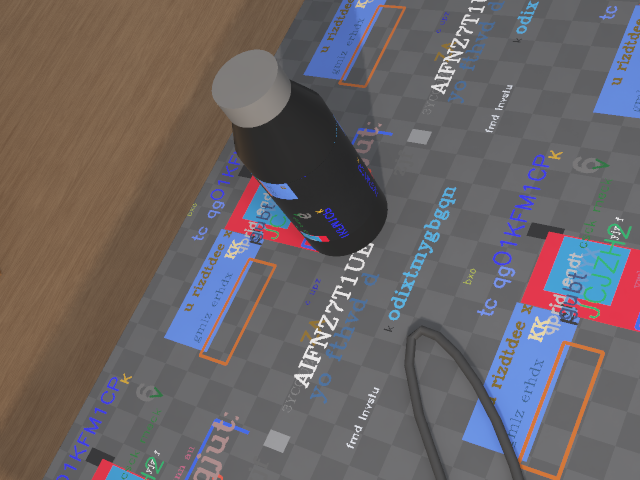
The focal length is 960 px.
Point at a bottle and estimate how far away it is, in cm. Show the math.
Location: (300, 154)
Edges: (260, 183), (337, 121)
Span in pixels = √((337 - 260)² + (183 - 121)²) = 99 px
Physical span ≈ 4.3 cm
Depth = focal length × physical span / span in pixels = 960 × 4.3 / 99 = 41.7 cm
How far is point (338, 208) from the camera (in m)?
0.434
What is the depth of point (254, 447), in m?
0.431
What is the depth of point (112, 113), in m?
1.870
